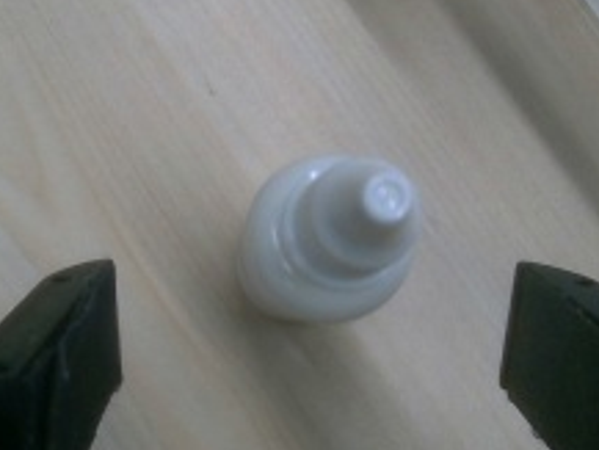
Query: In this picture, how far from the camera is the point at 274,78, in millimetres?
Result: 162 millimetres from the camera.
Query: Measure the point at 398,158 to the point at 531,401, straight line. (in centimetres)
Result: Just about 8.2 centimetres.
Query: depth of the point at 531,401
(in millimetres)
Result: Maybe 96 millimetres.
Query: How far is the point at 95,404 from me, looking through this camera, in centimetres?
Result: Depth: 8.7 centimetres.
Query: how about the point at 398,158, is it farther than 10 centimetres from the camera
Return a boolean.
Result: true
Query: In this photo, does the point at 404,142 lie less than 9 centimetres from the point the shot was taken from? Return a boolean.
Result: false
